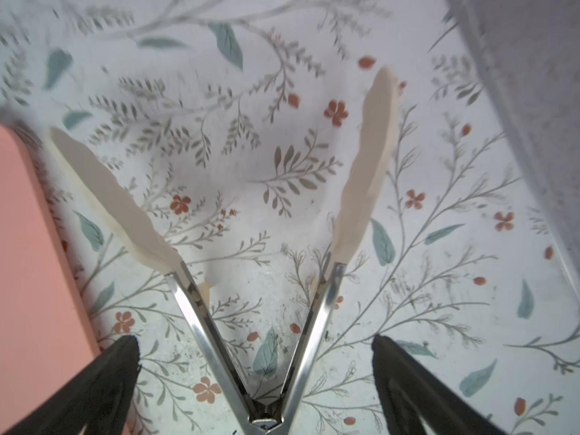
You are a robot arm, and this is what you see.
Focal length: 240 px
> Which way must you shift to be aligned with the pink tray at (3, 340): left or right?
left
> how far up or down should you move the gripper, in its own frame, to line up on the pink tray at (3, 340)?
7.0 centimeters down
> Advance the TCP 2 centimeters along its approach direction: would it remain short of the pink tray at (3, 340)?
yes
